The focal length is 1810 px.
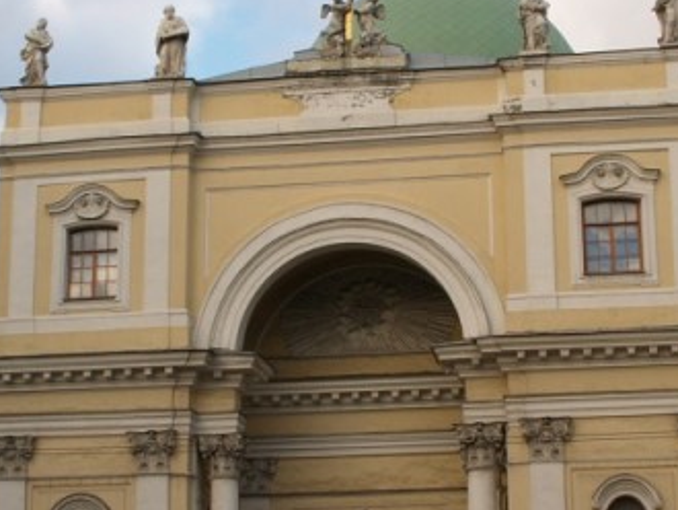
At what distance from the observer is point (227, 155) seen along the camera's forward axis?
4201cm

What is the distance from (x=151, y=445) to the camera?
40.1 meters

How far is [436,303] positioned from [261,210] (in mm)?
5216

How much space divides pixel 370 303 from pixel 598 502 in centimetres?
854

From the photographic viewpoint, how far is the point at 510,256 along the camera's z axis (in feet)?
132

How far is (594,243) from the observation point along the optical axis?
40070mm

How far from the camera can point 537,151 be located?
40.5 metres

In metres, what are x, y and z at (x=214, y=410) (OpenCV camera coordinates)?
(-2.80, 3.50, 40.58)

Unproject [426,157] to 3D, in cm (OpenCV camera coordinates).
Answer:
(199, -222, 4127)

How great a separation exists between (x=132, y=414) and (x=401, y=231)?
7346 mm

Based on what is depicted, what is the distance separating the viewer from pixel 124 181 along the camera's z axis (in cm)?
4196

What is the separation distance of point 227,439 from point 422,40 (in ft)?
59.7

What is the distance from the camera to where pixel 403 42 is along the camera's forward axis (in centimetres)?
5411

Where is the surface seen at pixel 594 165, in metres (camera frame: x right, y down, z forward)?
(5.68, -1.98, 40.22)

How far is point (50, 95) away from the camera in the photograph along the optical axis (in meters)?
43.1

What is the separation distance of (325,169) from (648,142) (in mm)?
7324

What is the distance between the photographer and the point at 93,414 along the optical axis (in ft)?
134

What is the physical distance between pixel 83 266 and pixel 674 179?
13.6 meters
